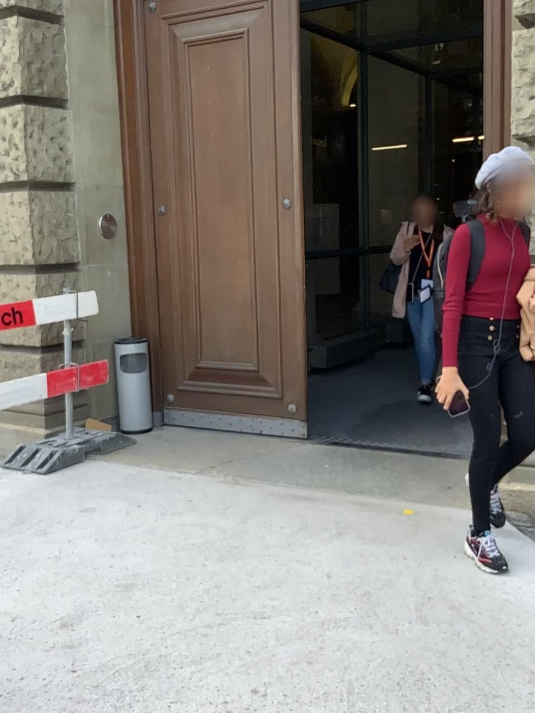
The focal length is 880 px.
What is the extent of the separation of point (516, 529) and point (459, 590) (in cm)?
67

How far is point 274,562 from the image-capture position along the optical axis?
12.0 feet

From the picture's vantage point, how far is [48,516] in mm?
4238

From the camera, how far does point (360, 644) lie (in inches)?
117

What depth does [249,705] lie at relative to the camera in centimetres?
264

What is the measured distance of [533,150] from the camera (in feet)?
12.5

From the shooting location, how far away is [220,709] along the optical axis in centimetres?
262

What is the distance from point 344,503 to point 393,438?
827 millimetres

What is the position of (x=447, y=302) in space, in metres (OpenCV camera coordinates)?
(0.70, -0.21, 3.48)

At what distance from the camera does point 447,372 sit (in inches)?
135

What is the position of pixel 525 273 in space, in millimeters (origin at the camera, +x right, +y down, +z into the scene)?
(1015, -325, 3505)

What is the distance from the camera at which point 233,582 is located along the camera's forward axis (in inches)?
137

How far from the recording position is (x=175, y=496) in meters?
4.49

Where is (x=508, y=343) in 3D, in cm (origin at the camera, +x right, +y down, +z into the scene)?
(95, -5, 350)
